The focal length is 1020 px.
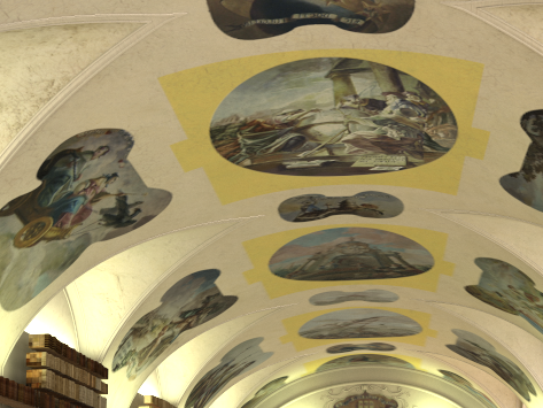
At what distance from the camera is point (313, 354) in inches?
1369

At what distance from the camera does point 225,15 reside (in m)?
12.5

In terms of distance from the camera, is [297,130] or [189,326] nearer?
[297,130]

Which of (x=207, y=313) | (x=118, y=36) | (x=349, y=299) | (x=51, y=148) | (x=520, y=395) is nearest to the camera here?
(x=118, y=36)

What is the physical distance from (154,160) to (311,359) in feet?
68.3

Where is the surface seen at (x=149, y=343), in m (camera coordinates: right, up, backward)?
(-2.77, -3.18, -23.42)

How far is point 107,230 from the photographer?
1725 cm

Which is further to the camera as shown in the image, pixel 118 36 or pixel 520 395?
pixel 520 395

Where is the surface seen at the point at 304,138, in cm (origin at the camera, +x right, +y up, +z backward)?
(54, 103, -1633)

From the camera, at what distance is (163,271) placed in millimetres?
20687

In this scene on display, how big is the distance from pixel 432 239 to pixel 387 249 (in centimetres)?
160

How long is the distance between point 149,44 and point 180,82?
1.18m

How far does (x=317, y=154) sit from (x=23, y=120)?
17.7 feet

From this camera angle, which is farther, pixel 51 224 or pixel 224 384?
pixel 224 384

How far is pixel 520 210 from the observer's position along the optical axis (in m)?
17.7

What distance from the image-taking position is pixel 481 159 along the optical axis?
16201 mm

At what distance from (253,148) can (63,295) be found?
246 inches

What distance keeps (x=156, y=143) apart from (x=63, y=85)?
8.43 ft

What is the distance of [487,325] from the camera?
27.3 meters

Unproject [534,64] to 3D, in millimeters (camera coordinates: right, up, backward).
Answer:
(3289, 1741, -12700)

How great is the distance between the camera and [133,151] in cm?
1528

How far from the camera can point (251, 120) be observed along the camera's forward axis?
608 inches

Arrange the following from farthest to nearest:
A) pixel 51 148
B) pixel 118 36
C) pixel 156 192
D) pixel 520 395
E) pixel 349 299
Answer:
pixel 520 395
pixel 349 299
pixel 156 192
pixel 51 148
pixel 118 36
